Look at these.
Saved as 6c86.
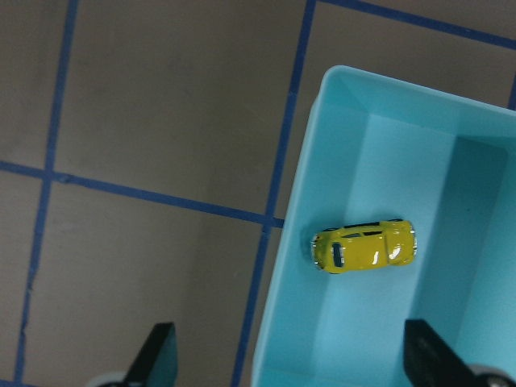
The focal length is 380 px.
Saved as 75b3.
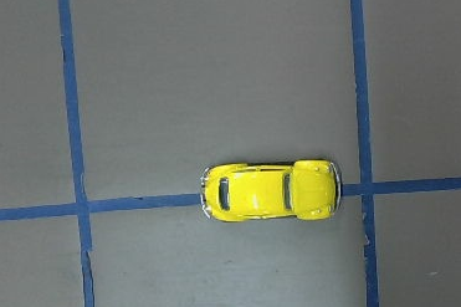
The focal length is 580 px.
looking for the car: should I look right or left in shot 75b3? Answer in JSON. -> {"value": "right"}
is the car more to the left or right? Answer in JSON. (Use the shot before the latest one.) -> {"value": "right"}
